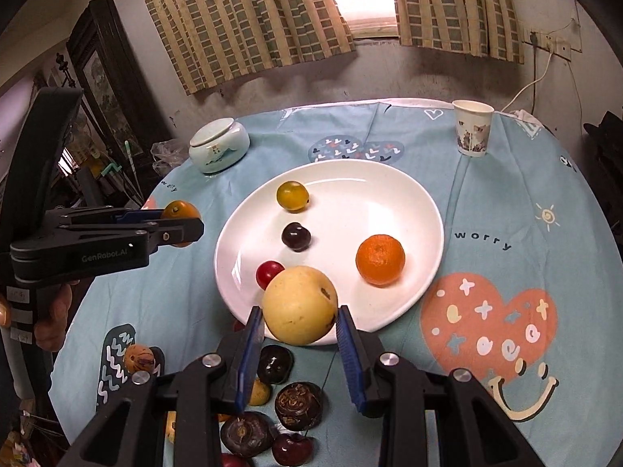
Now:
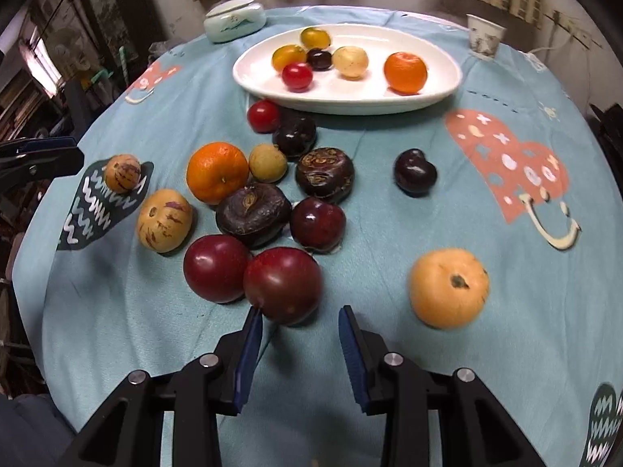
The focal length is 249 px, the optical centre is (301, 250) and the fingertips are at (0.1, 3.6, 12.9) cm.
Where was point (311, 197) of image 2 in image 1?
[285, 434]
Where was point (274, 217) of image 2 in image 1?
[260, 448]
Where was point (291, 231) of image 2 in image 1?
[273, 454]
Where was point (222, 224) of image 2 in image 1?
[225, 441]
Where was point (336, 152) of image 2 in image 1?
[306, 391]
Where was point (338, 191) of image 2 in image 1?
[307, 427]
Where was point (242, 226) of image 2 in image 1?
[239, 450]
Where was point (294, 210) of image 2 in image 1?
[275, 441]
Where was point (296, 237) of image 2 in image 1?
[276, 459]
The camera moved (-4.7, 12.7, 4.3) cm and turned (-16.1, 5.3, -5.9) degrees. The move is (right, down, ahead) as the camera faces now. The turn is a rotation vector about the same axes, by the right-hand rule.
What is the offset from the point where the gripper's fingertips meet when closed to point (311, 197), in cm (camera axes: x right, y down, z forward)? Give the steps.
Same point in image 1: (285, 434)
Lens distortion: too large to triangulate
Estimated depth ≈ 14.3 cm
Right of the camera = (x - centre x) · depth / focal length = (311 - 301) · 14.3 / 249 = 0.6 cm
Down from the camera = (y - centre y) · depth / focal length = (197 - 250) · 14.3 / 249 = -3.0 cm
From the fingertips = (right, down, depth) - fingertips = (0.6, -3.0, 14.3) - (0.1, 3.6, 12.9) = (0.5, -6.6, 1.4) cm
Between the fingers? no
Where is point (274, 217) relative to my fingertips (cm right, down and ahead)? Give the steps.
Same point in image 1: (260, 448)
Lens distortion: too large to triangulate
Estimated depth ≈ 14.1 cm
Right of the camera = (x - centre x) · depth / focal length = (274 - 301) · 14.1 / 249 = -1.5 cm
Down from the camera = (y - centre y) · depth / focal length = (217 - 250) · 14.1 / 249 = -1.9 cm
From the fingertips = (right, down, depth) - fingertips = (-1.5, -1.9, 14.1) - (0.1, 3.6, 12.9) = (-1.6, -5.5, 1.2) cm
Between the fingers? no
